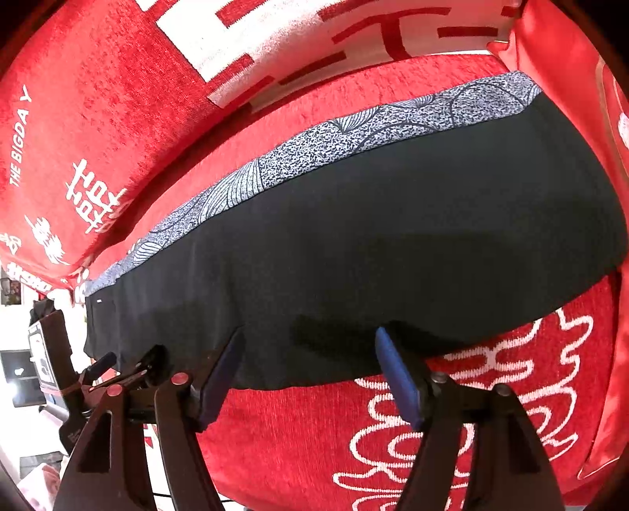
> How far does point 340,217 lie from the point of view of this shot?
13.9 centimeters
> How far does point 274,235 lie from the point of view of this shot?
15.9 centimeters
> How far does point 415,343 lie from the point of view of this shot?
11.6 centimeters
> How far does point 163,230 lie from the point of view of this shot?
22.0 centimeters
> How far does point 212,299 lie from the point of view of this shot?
18.2 centimeters
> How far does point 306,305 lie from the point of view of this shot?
14.3 centimeters
